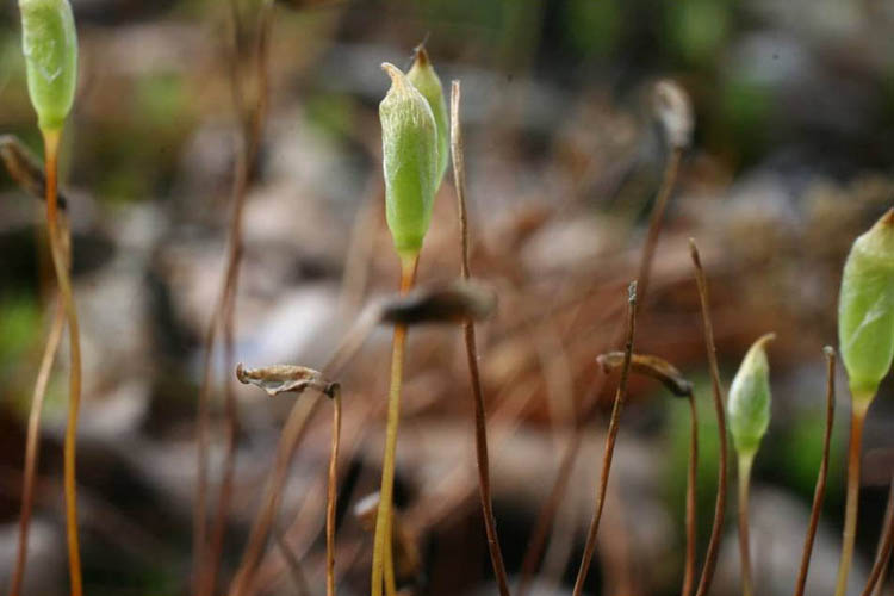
Q: what depth is the green moss capsule near <408, 161> at
A: 4.2 centimeters
Q: What distance separates the green moss capsule near <408, 161> from the curved brown stalk near <597, 383>?
A: 2.1 centimeters
Q: How far does the curved brown stalk near <597, 383> lie from the point of view of this shot?
A: 6.0 centimeters
Q: How far is pixel <423, 134> from where the picture was taken?
A: 4.2 centimeters
Q: Please tell me the depth of pixel <417, 159> as seen from the camera.
A: 4.2 centimeters
Q: Give the 3D distance separating pixel <857, 310> and pixel <423, 134>.
A: 1.4 centimeters
Q: Distance from camera to pixel <35, 22>: does it exceed 2 centimeters? Answer yes or no.
A: Yes
Q: what is distance of pixel <857, 310> to the camera
A: 4.4 centimeters
